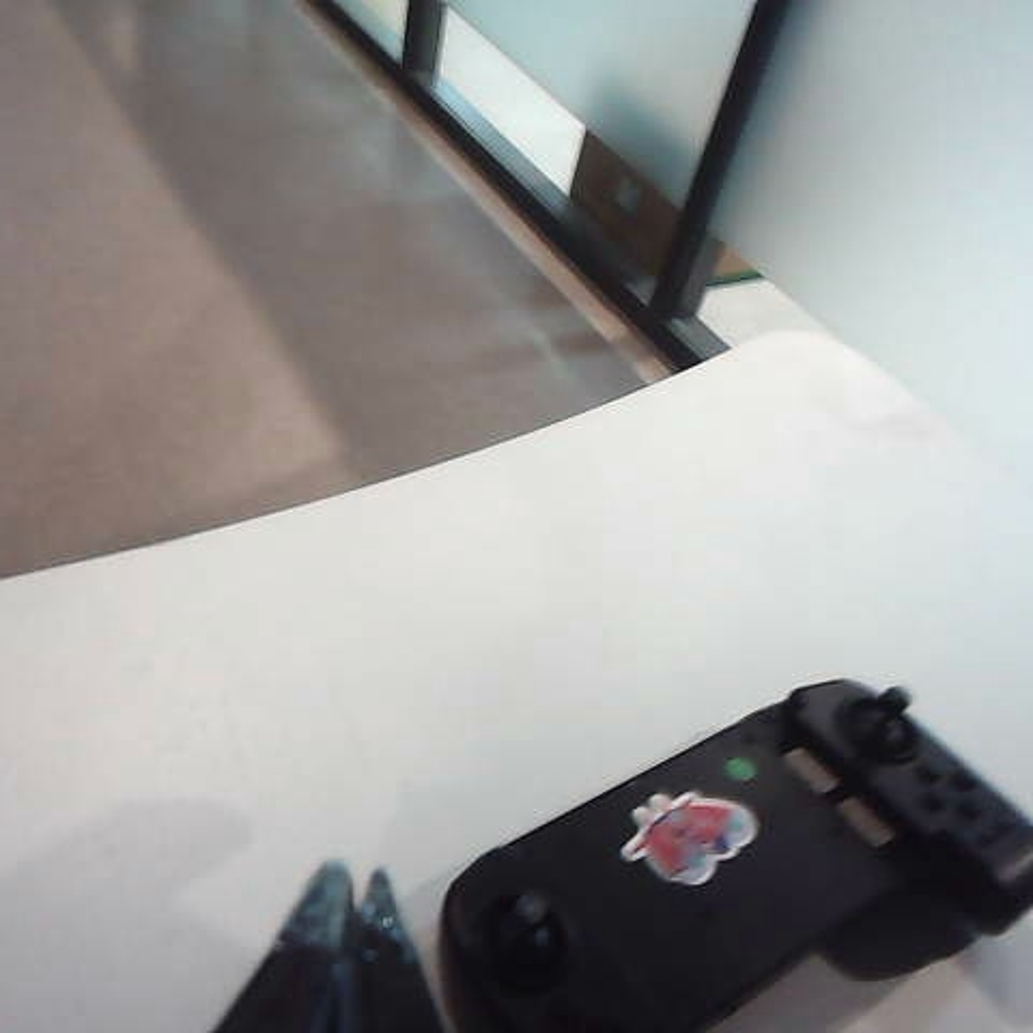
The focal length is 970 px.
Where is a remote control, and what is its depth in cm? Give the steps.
Location: (821, 827)
Endpoints: (677, 757), (777, 976)
Size in the image = sqrt((777 - 677)^2 + (976 - 757)^2) = 241 px
Real size ≈ 8.1 cm
Depth = focal length * real size / size in the image = 970 * 8.1 / 241 = 32.6 cm
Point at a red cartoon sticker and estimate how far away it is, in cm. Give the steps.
Location: (685, 833)
Endpoints: (635, 821), (736, 852)
Size in the image = sqrt((736 - 635)^2 + (852 - 821)^2) = 106 px
Real size ≈ 3.6 cm
Depth = focal length * real size / size in the image = 970 * 3.6 / 106 = 32.9 cm
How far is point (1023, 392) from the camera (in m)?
1.29
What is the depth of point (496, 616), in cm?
44.1
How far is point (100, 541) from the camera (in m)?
1.45
